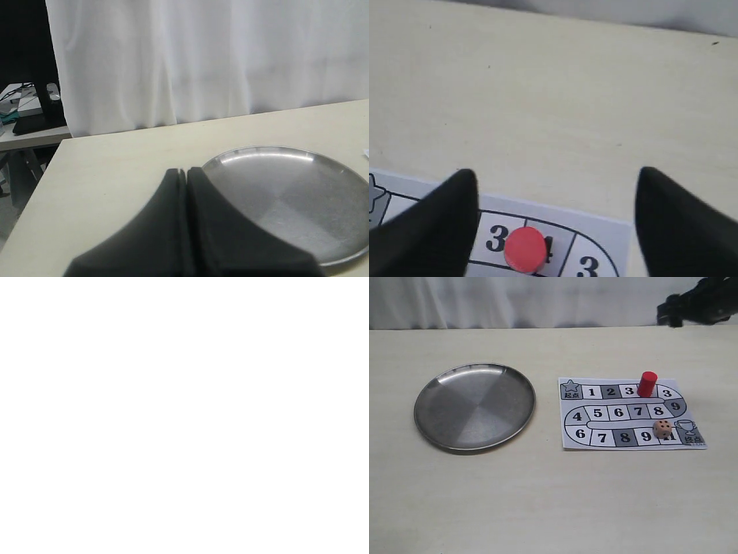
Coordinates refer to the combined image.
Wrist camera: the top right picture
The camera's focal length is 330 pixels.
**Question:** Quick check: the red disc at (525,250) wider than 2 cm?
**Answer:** yes

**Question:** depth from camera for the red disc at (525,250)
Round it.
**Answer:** 25 cm

